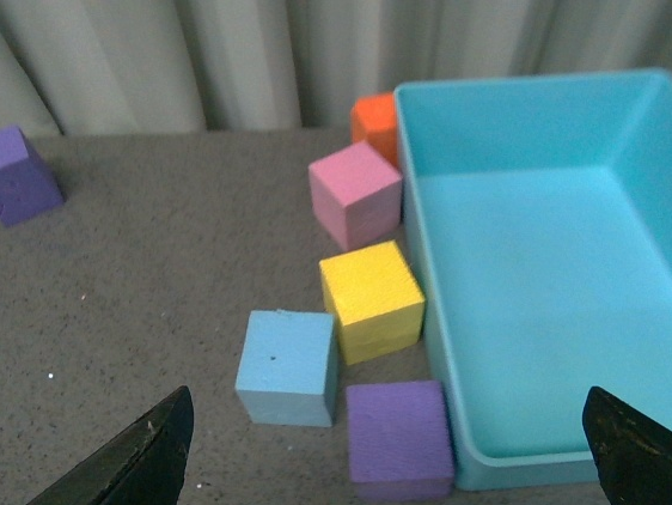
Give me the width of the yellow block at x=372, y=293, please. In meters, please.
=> About 0.062 meters
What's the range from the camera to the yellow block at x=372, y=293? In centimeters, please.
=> About 33.1 centimeters
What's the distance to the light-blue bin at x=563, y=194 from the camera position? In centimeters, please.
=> About 46.2 centimeters
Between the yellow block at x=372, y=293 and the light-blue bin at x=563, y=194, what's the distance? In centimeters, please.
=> About 25.5 centimeters
